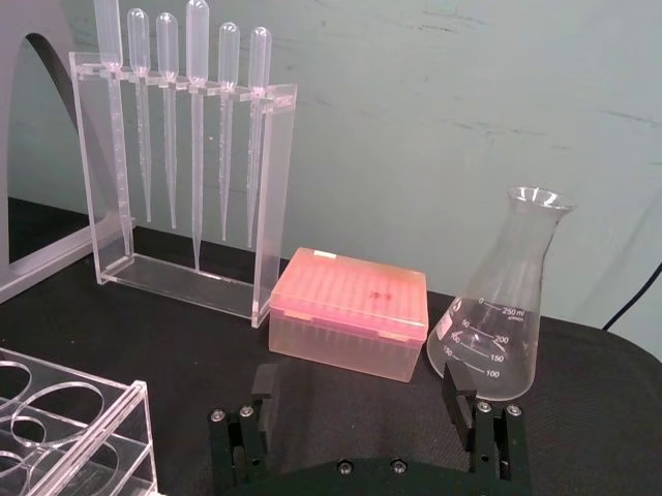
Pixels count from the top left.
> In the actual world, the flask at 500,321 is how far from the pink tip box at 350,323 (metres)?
Looks like 0.11 m.
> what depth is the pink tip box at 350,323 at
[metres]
Depth: 0.30 m.
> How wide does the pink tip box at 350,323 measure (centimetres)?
The pink tip box at 350,323: about 12 cm.
